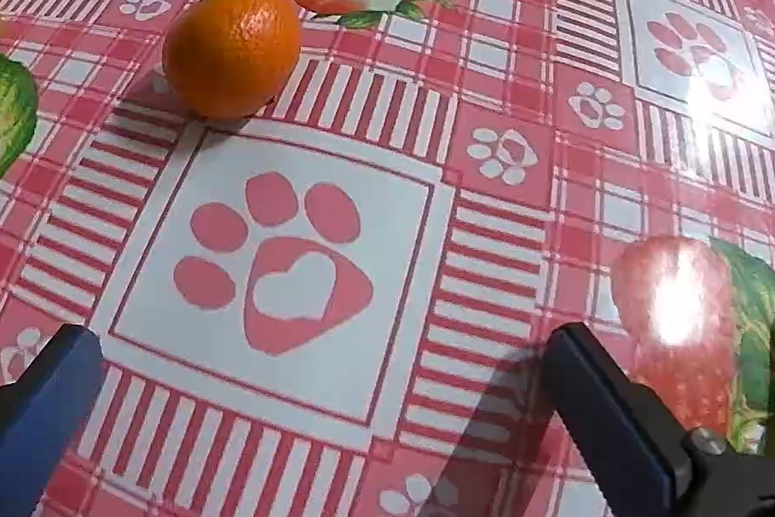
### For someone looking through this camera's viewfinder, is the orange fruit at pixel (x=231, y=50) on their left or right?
Left.

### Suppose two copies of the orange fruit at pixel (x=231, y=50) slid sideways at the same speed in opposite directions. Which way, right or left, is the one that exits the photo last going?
Right.

